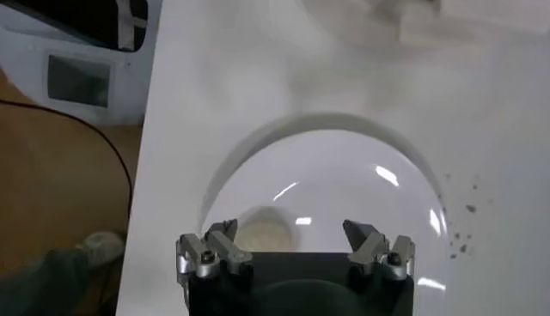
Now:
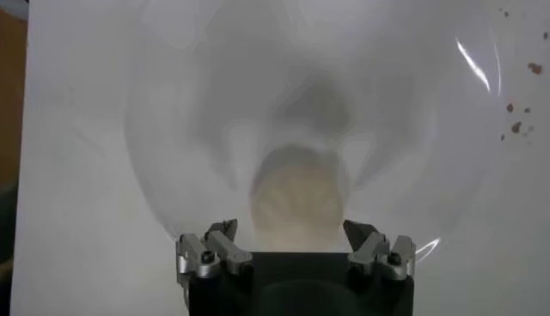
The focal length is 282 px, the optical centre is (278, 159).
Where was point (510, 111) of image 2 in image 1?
[458, 237]
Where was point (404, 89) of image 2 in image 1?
[383, 229]
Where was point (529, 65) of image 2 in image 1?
[466, 207]
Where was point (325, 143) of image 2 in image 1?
hidden
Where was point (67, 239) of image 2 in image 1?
out of view
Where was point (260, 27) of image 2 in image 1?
[286, 196]
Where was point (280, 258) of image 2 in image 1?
on the gripper
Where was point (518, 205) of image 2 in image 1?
[472, 303]
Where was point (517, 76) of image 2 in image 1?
[460, 214]
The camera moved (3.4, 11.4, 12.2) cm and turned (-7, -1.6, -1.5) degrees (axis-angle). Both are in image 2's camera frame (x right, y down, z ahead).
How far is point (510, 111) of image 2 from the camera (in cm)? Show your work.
Same point in image 1: (458, 237)
Lens distortion: small
Without the rotation = (458, 237) rotated by (7, 1.6, 1.5) degrees = (463, 207)
Parallax in y = 207 - 111 = 96 px
Pixels from centre = 207 - 159 = 48 px
Depth = (focal length · move down - pixels from centre · move ahead) / parallax = (282 · 11.4 - 48 · 12.2) / 96 = (3214.8 - 585.6) / 96 = 2629.2 / 96 = 27.4 cm
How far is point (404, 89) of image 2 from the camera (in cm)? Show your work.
Same point in image 1: (383, 229)
Lens distortion: small
Without the rotation = (383, 229) rotated by (7, 1.6, 1.5) degrees = (388, 197)
Parallax in y = 197 - 89 = 108 px
Pixels from centre = 197 - 159 = 38 px
Depth = (focal length · move down - pixels from centre · move ahead) / parallax = (282 · 11.4 - 38 · 12.2) / 108 = (3214.8 - 463.6) / 108 = 2751.2 / 108 = 25.5 cm
